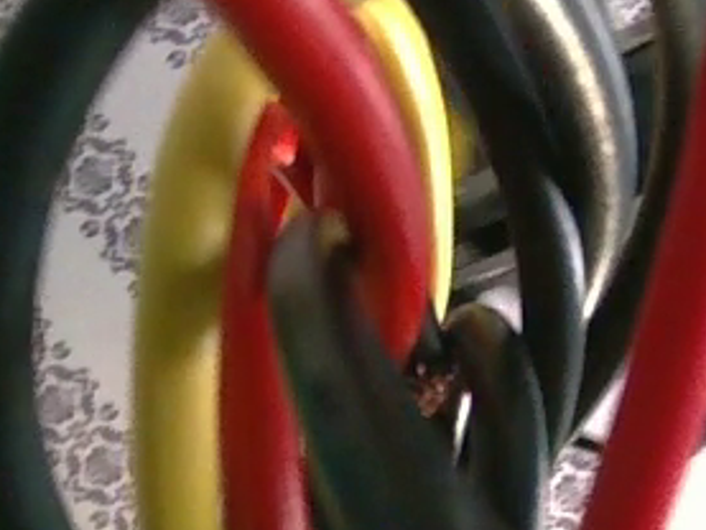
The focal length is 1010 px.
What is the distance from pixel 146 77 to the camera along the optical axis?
76.7cm

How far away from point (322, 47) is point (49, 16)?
0.60 inches

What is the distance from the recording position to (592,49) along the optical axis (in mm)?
71

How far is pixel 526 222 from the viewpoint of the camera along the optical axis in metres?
0.082

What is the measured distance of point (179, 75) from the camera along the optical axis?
766mm

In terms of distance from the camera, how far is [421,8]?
76mm

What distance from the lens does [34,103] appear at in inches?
2.21

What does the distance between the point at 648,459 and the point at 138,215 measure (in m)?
0.735

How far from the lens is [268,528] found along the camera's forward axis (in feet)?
0.213

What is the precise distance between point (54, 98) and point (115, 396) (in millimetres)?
743

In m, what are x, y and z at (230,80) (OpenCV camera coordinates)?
(-0.008, -0.012, 0.066)

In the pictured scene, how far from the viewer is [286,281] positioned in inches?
2.52

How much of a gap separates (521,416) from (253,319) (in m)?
0.022

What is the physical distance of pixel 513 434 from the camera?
7.3cm

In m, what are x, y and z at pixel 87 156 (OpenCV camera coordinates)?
(-0.204, -0.084, 0.771)

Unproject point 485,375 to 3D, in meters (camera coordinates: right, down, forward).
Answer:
(0.010, 0.008, 0.077)
